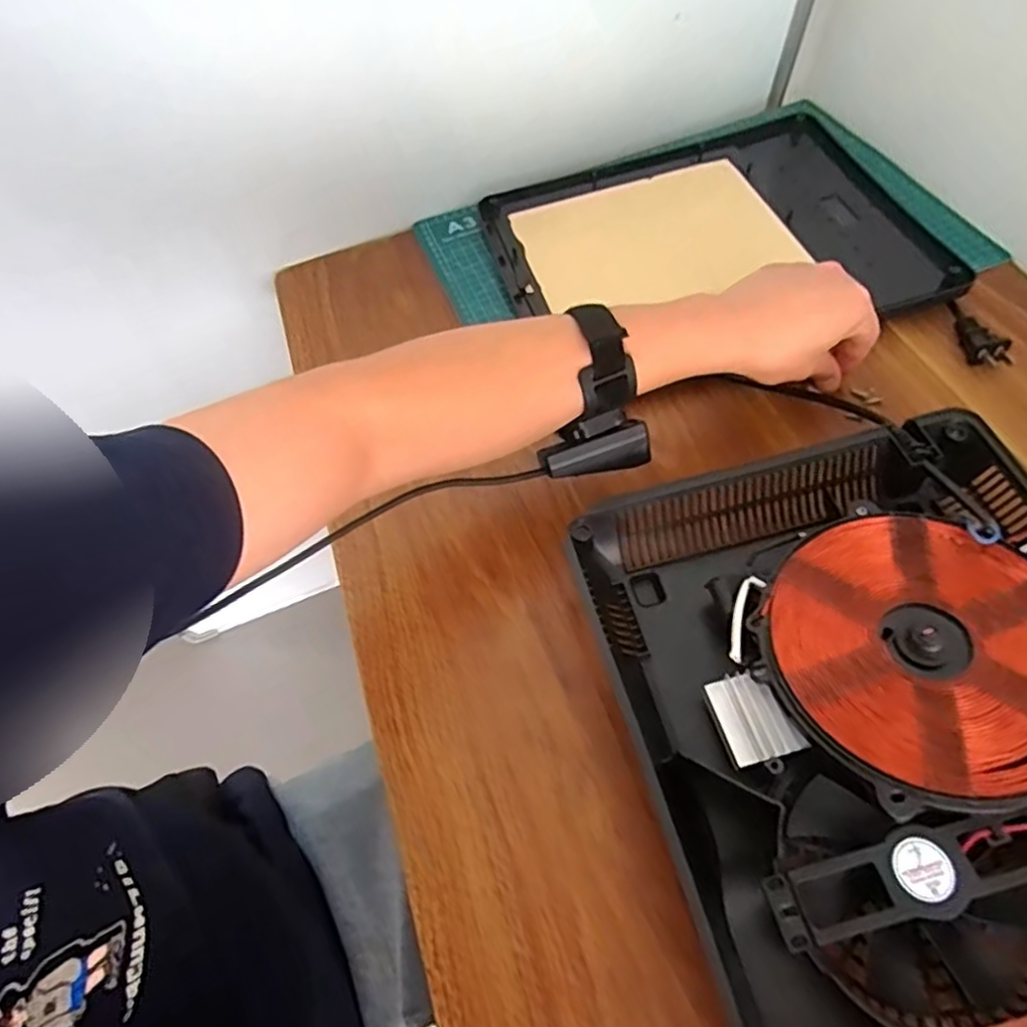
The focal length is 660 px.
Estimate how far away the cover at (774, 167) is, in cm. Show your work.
Opposite edges: (489, 250), (953, 250)
Actual size ~ 41.2 cm
Apparent size = 953 - 489 = 464 px
Distance = focal length * actual size / apparent size = 660 * 41.2 / 464 = 58.6 cm
